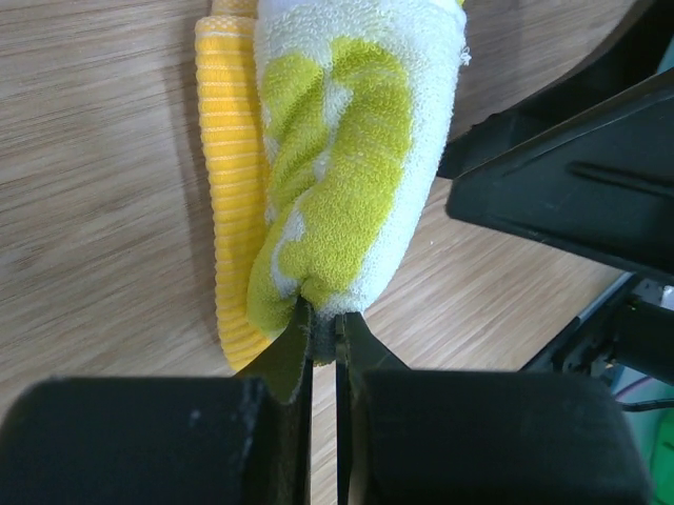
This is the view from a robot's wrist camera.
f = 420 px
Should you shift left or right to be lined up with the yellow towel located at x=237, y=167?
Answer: Left.
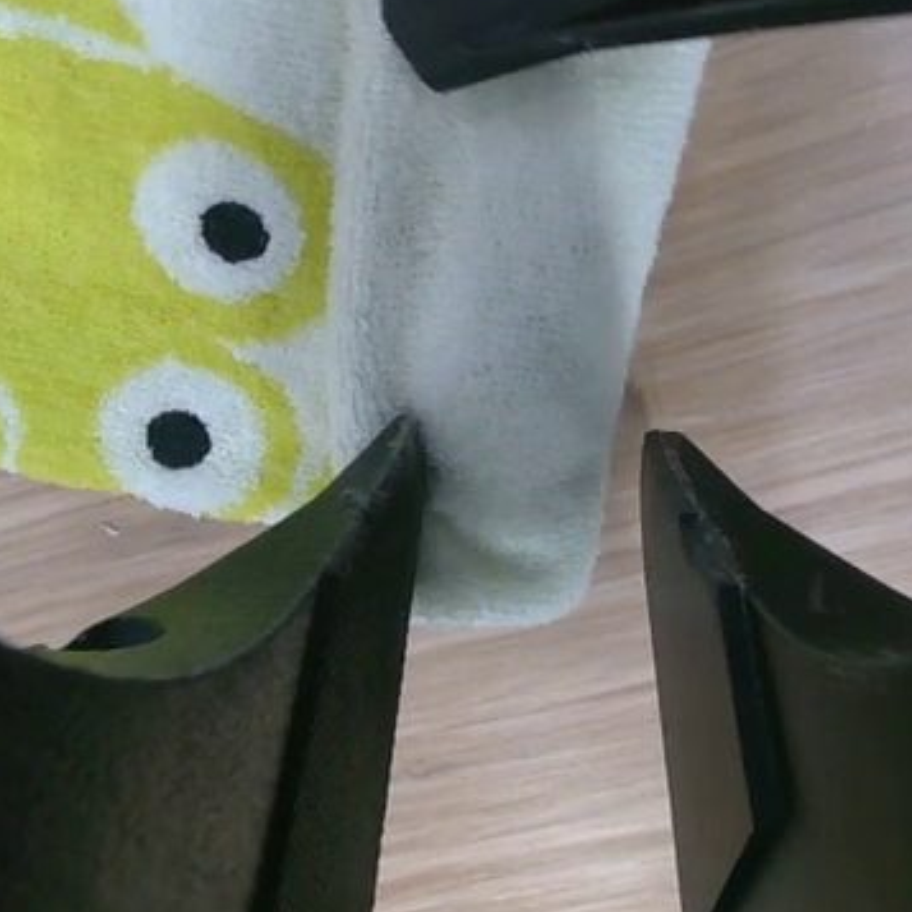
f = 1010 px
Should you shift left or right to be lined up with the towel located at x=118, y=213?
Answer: Left.
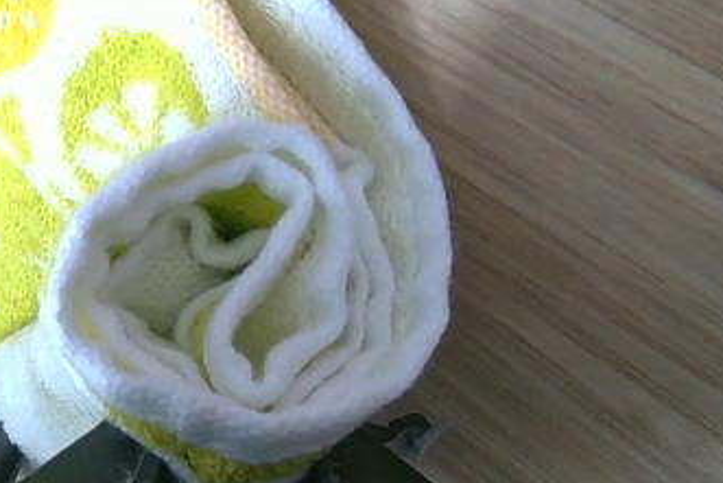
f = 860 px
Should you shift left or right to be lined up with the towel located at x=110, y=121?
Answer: Left.
